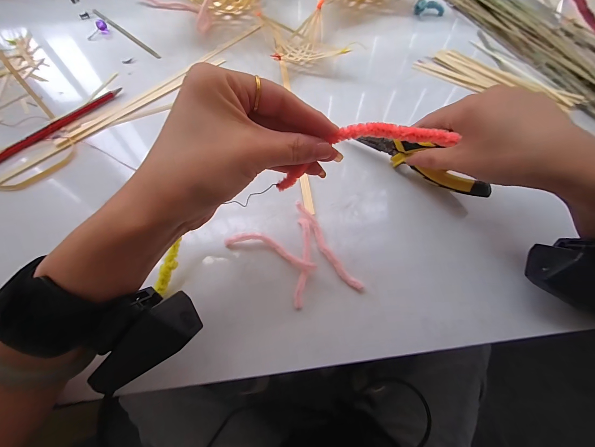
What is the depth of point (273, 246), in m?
0.232
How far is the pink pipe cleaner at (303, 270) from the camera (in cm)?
23.4
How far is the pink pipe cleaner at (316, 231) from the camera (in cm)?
23.9
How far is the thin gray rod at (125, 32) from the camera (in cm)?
40.3
